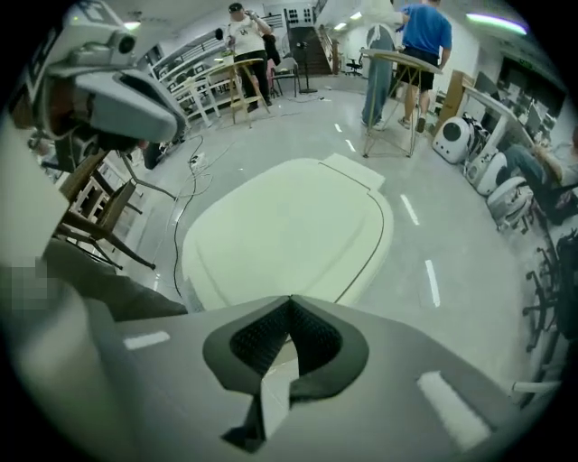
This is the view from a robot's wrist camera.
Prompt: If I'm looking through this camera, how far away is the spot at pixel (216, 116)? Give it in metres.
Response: Roughly 2.137 metres from the viewpoint.

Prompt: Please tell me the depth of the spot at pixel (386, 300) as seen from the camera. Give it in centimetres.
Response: That's 42.0 centimetres.

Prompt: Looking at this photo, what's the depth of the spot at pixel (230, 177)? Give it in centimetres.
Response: 89.4 centimetres, roughly.

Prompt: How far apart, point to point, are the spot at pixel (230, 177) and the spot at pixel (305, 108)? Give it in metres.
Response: About 1.569 metres.

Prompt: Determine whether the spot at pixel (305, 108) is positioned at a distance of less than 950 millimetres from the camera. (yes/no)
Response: No

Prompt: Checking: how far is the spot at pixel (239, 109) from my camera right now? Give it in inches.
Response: Approximately 79.5 inches.

